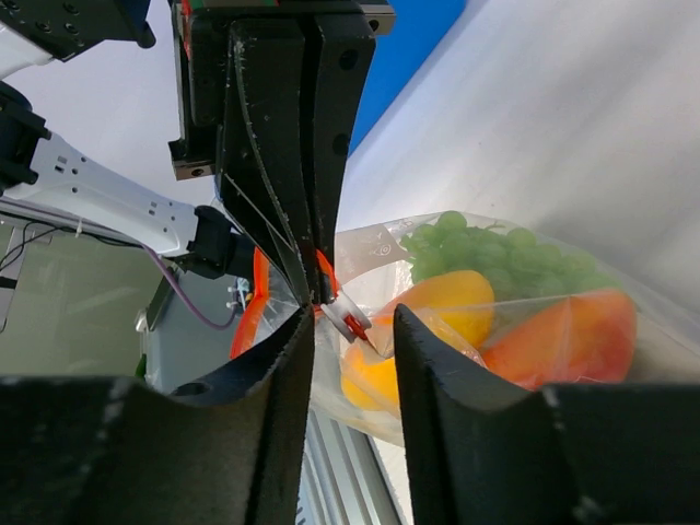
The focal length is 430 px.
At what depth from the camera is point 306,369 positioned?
0.131m

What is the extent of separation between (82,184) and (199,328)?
1.261 feet

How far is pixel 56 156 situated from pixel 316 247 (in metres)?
0.374

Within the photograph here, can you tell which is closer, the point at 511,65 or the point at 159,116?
the point at 511,65

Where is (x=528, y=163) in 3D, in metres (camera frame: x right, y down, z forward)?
(0.144, -0.084, 0.352)

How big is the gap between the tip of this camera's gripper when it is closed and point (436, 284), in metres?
0.120

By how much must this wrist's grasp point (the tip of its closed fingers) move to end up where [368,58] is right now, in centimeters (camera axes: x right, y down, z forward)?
(0.6, -9.5, 1.2)

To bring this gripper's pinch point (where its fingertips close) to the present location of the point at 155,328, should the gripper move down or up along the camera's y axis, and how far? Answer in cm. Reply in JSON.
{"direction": "down", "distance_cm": 11.4}

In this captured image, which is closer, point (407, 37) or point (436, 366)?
point (436, 366)

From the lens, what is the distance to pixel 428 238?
291 millimetres

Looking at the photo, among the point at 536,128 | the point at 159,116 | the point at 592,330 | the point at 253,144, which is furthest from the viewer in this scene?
the point at 159,116

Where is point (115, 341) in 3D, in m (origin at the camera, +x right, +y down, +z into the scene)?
(-0.967, 0.308, 1.711)

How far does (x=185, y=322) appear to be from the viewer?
0.819 metres

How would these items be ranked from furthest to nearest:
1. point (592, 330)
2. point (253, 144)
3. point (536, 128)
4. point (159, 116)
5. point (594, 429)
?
point (159, 116)
point (536, 128)
point (592, 330)
point (253, 144)
point (594, 429)

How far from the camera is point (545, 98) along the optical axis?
35.4 centimetres

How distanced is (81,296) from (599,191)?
5.855 ft

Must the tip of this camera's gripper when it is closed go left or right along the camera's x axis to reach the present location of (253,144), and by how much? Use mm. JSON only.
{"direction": "left", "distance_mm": 38}

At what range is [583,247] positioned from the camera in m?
0.304

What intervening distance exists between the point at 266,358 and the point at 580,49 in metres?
0.372

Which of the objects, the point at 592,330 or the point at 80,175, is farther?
the point at 80,175

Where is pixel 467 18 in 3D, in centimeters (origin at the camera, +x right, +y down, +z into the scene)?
(11.9, -26.2, 44.8)

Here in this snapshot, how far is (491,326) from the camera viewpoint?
0.243 meters

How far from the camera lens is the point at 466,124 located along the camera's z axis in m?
0.414

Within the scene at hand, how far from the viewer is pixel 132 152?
81.8cm

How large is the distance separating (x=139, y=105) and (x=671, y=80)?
2.570 ft

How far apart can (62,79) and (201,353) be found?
509mm

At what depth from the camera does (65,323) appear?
160.4 centimetres
